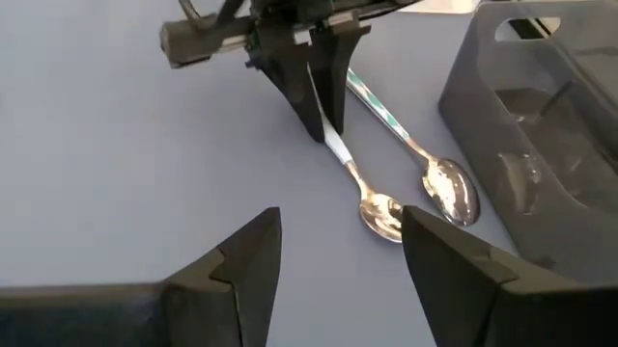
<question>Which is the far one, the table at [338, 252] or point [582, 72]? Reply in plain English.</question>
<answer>Out of the table at [338, 252] and point [582, 72], the one further from the camera is point [582, 72].</answer>
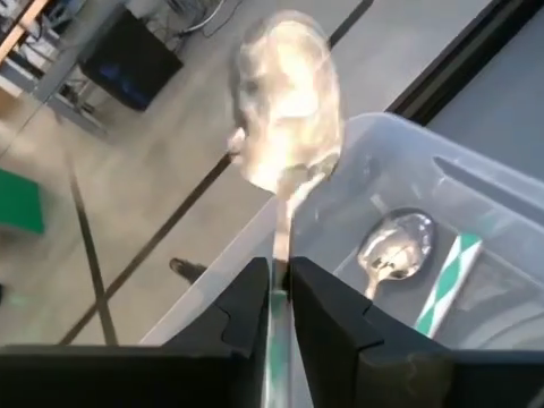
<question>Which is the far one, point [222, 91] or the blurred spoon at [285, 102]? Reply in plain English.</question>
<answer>Out of point [222, 91] and the blurred spoon at [285, 102], the one further from the camera is point [222, 91].</answer>
